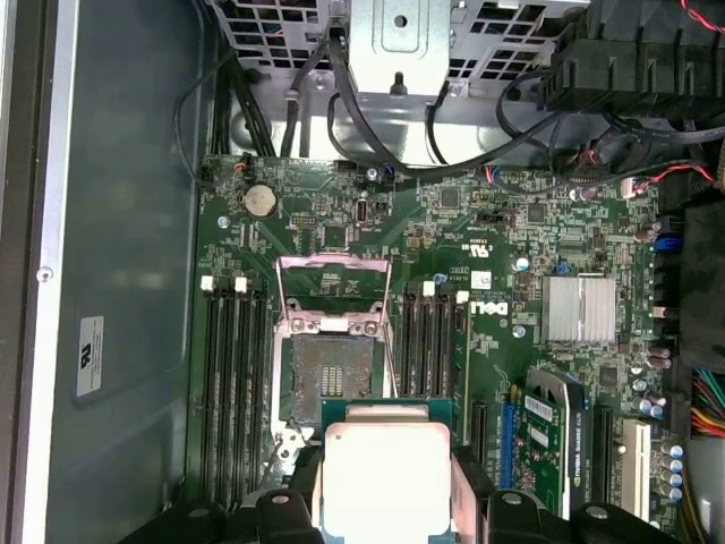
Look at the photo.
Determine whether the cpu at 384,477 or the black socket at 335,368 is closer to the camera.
cpu

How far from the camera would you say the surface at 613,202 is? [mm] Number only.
301

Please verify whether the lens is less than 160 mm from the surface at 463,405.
No.

